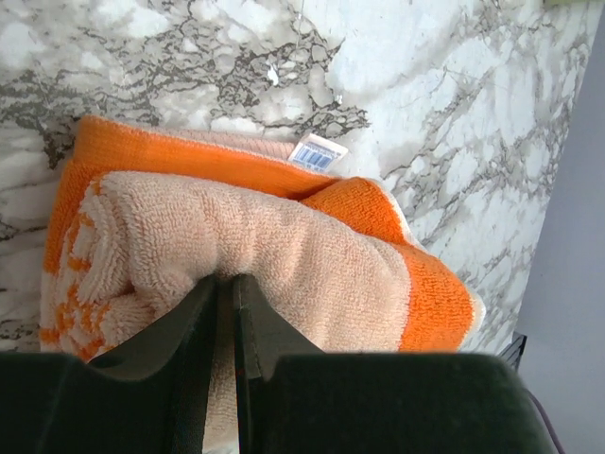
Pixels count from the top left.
How much lateral travel brings the tool tip in line with the towel at pixel (186, 205)? Roughly is fine. Left by 11 millimeters
What is the current distance between the fingertips and the small white tag at pixel (317, 151)? Roughly is fine. About 117 millimeters
How far ahead of your fingertips is the towel at pixel (186, 205), counting only the way the gripper faces? Roughly is fine. About 8 millimeters
